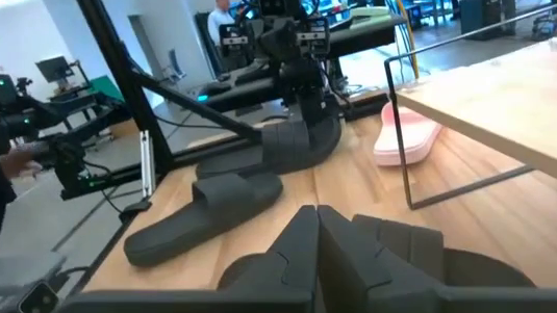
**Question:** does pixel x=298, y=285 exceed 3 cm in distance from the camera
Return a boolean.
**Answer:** True

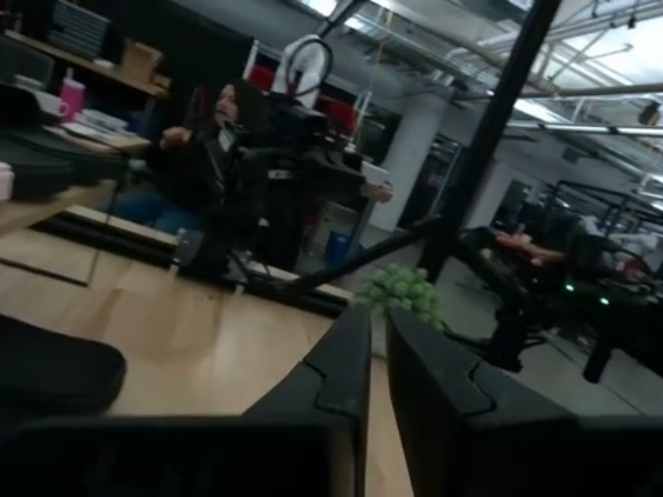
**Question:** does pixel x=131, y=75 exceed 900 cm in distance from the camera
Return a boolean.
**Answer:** False

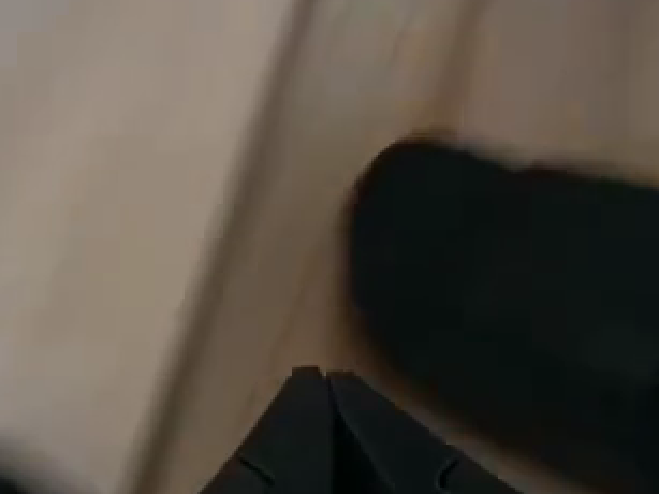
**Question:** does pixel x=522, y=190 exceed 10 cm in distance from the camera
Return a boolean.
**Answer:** True

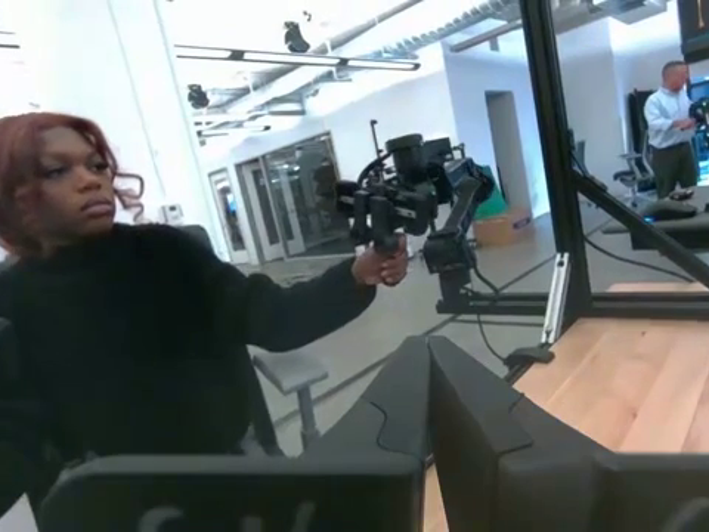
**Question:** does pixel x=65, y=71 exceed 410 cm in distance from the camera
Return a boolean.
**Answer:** False

